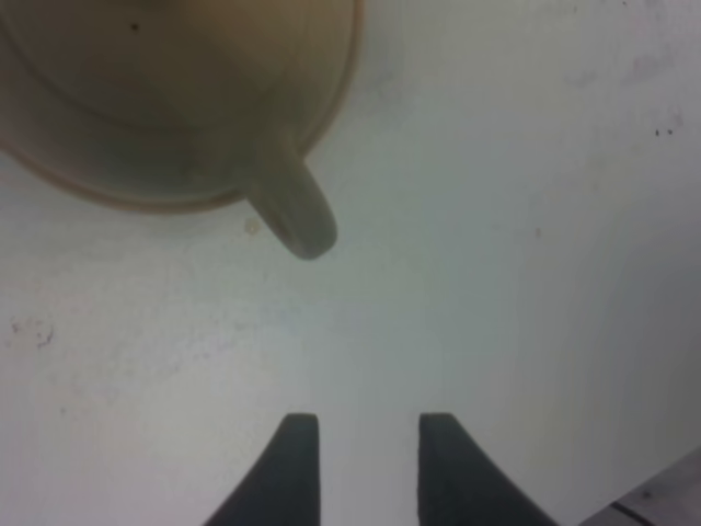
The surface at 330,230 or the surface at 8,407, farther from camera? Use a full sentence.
When the surface at 330,230 and the surface at 8,407 are compared by camera distance, the farther is the surface at 8,407.

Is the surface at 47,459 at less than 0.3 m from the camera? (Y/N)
Y.

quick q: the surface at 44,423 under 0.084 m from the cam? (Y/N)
N.

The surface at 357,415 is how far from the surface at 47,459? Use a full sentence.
The estimated distance from the surface at 357,415 to the surface at 47,459 is 0.101 m.

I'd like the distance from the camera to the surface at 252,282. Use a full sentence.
The surface at 252,282 sits 0.213 m from the camera.

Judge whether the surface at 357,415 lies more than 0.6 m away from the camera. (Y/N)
N.

